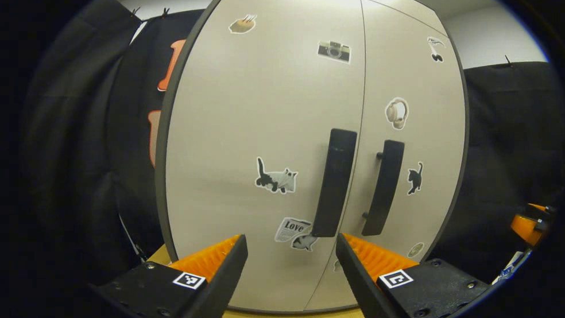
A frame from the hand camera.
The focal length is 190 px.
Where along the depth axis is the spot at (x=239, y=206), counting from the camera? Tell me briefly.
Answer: Measured from the camera, the spot at (x=239, y=206) is 21.5 cm away.
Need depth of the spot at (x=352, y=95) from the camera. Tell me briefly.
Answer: The range from the camera to the spot at (x=352, y=95) is 20.3 cm.
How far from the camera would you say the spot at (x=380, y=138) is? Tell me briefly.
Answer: The camera is separated from the spot at (x=380, y=138) by 21.5 cm.
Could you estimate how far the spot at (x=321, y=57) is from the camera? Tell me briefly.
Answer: The estimated depth of the spot at (x=321, y=57) from the camera is 19.6 cm.
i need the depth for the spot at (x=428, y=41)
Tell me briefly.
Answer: The z-distance from the camera to the spot at (x=428, y=41) is 19.5 cm.
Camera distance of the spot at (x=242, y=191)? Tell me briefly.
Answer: Looking through the camera, the spot at (x=242, y=191) is about 21.2 cm away.
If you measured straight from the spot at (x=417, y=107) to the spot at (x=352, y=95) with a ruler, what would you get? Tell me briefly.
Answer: The straight-line distance between the spot at (x=417, y=107) and the spot at (x=352, y=95) is 11.8 cm.
